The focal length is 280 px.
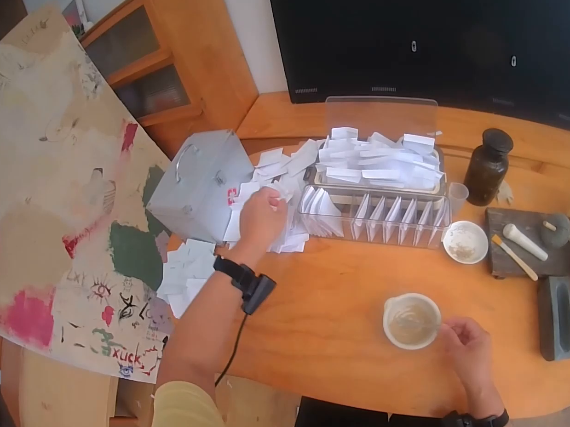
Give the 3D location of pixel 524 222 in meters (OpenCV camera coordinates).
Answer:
(0.471, 0.007, 0.417)

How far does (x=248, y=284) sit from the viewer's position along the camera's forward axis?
1.345 ft

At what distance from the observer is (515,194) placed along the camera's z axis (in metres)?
0.523

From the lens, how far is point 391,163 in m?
0.475

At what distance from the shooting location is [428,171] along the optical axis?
0.476 meters

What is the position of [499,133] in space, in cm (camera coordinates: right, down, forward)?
(37.7, -15.9, 39.3)

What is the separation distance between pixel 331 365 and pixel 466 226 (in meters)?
0.381

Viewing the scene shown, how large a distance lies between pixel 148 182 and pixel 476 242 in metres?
1.259

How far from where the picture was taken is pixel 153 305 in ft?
3.885

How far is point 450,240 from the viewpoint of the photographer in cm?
48.9

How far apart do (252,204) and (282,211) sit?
5.2 cm

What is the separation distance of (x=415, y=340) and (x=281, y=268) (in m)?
0.294

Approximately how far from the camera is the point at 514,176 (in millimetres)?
616

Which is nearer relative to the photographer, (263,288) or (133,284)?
(263,288)

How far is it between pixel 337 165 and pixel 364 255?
18.2cm

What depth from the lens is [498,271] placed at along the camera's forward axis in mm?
401

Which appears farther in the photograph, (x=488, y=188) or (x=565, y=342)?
(x=488, y=188)

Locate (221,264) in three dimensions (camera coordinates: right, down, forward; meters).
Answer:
(-0.098, 0.074, 0.419)

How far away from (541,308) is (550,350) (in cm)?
9.0

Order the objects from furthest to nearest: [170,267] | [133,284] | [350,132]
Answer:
[133,284]
[170,267]
[350,132]

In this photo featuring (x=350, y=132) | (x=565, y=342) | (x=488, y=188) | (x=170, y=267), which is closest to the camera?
(x=565, y=342)

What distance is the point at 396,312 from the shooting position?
1.456 feet
